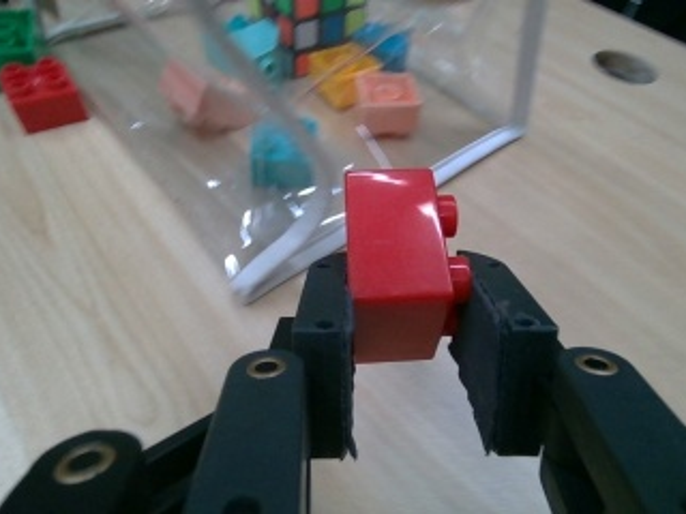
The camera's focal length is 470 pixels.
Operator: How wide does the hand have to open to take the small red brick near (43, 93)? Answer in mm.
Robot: Somewhere near 31 mm.
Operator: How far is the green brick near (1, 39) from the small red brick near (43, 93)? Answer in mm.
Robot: Close to 56 mm.
